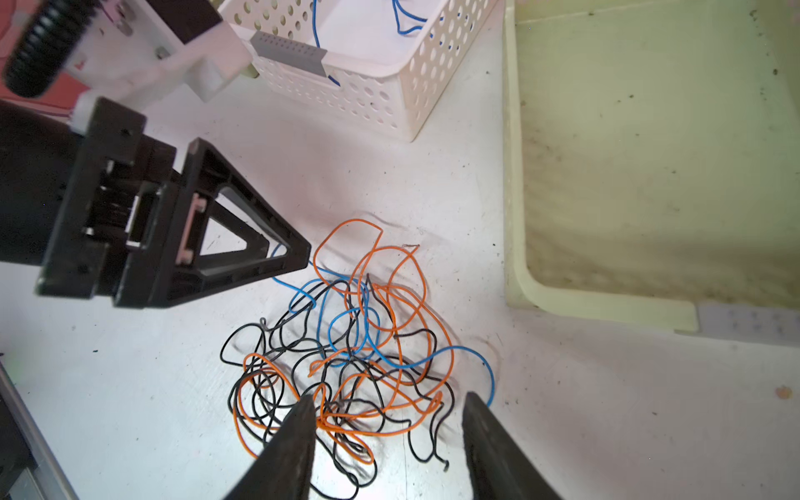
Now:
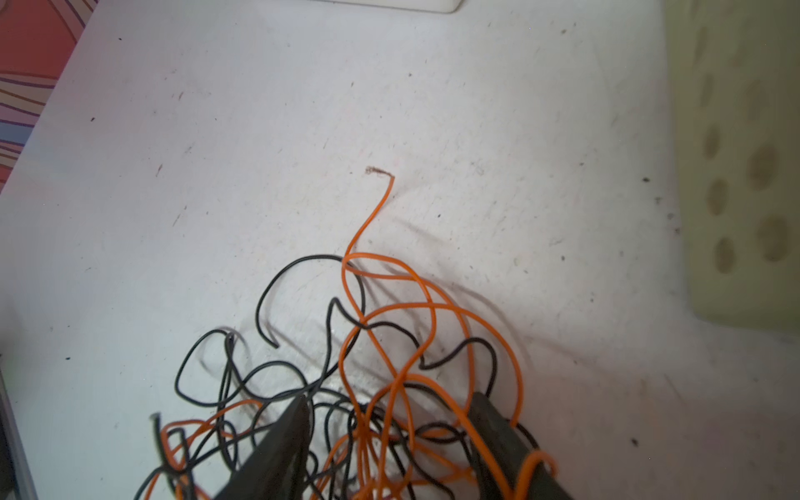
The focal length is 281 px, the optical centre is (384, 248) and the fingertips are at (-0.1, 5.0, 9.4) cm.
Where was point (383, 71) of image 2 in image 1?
[369, 167]
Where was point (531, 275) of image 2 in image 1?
[444, 288]
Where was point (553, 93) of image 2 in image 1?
[457, 197]
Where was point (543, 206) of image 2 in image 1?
[450, 253]
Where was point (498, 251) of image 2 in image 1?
[428, 275]
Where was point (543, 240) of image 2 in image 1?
[450, 270]
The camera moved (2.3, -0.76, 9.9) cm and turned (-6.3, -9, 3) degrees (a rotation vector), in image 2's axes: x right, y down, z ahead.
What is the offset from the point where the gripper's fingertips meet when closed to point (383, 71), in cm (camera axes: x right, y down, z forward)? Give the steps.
Same point in image 1: (369, 167)
Lens distortion: small
With the camera's turn undone = (369, 167) rotated by (6.3, 9, -3) degrees = (408, 132)
Disparity in y = 132 − 71 = 61 px
Pixels from centre = 132 − 248 = -116 px
Depth = (focal length × move down − pixels from centre × move ahead) ÷ disparity = (281 × (-0.76) − (-116) × 9.9) ÷ 61 = (-213.56 − (-1148.4)) ÷ 61 = 934.84 ÷ 61 = 15.3 cm
Right of the camera ≈ 0.0 cm
Down from the camera ≈ -9.1 cm
Offset = (right, down, depth) − fingertips = (0.0, -9.1, 15.3) − (-0.1, 5.0, 9.4) = (0.1, -14.1, 5.9) cm
Would closing now pinch that exact spot? no
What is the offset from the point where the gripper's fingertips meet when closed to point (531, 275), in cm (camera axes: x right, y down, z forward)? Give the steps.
Same point in image 1: (444, 288)
Lens distortion: small
With the camera's turn undone = (444, 288) rotated by (6.3, 9, -3) degrees = (493, 253)
Disparity in x = 493 − 531 = -38 px
Pixels from centre = 493 − 384 = 109 px
Depth = (focal length × move right − pixels from centre × move ahead) ÷ disparity = (281 × 2.3 − 109 × 9.9) ÷ (-38) = (646.3 − 1079.1) ÷ (-38) = -432.8 ÷ (-38) = 11.4 cm
Right of the camera = (x − centre x) × depth ÷ focal length = (531 − 384) × 11.4 ÷ 281 = 6.0 cm
Down from the camera = (y − centre y) × depth ÷ focal length = (275 − 248) × 11.4 ÷ 281 = 1.1 cm
Offset = (right, down, depth) − fingertips = (6.0, 1.1, 11.4) − (-0.1, 5.0, 9.4) = (6.1, -3.9, 2.0) cm
Would closing now pinch that exact spot? no
